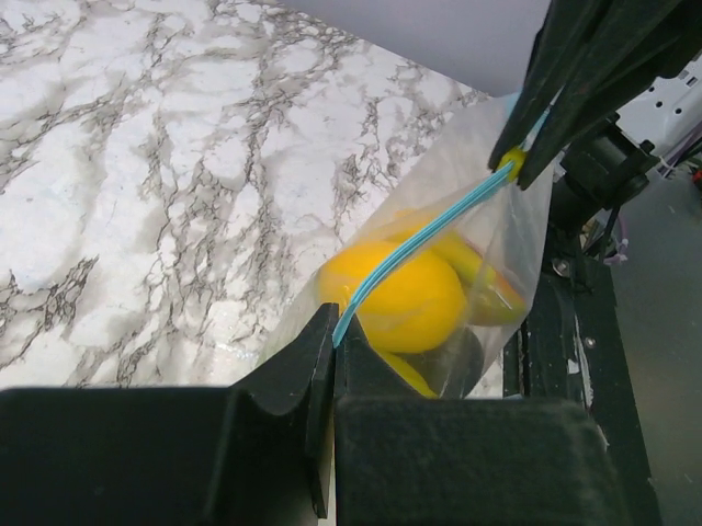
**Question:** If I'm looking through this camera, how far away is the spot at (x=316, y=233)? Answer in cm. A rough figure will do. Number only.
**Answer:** 44

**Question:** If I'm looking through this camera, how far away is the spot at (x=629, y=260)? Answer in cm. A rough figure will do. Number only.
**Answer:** 58

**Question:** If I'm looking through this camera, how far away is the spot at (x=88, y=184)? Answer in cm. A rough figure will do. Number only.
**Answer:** 39

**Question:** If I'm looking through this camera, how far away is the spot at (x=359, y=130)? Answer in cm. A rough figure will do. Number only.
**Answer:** 56

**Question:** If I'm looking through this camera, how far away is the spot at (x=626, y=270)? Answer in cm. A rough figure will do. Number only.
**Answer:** 56

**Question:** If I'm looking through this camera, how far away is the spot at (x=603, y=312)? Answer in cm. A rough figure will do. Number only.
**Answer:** 50

